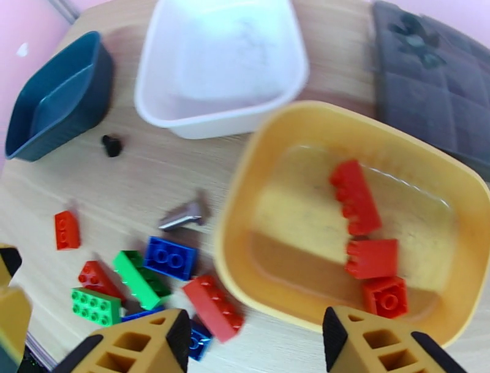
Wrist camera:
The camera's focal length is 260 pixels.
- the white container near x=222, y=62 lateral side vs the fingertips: left
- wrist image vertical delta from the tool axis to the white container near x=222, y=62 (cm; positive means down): -10
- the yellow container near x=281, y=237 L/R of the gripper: right
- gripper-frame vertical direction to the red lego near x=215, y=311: down
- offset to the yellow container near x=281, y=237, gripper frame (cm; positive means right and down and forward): 2, 6, 13
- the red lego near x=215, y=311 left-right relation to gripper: left
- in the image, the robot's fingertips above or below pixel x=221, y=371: above
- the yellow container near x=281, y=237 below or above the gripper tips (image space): above
